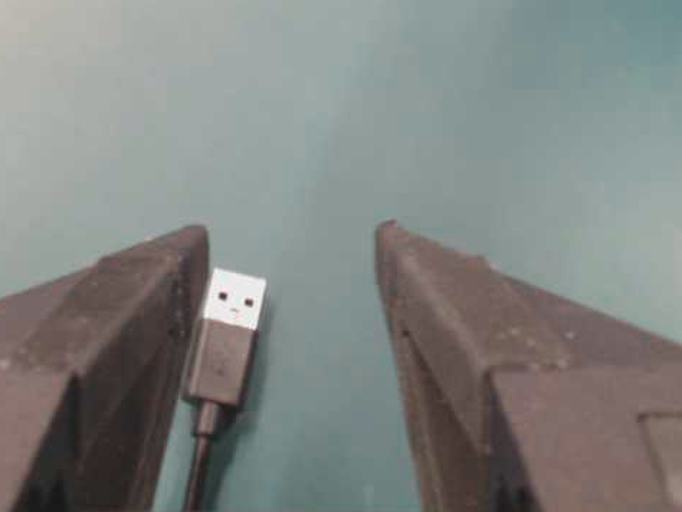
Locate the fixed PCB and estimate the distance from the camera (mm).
I can't tell, because I don't see any fixed PCB.
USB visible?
Yes.
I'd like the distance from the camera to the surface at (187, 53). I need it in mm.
Roughly 245 millimeters from the viewpoint.
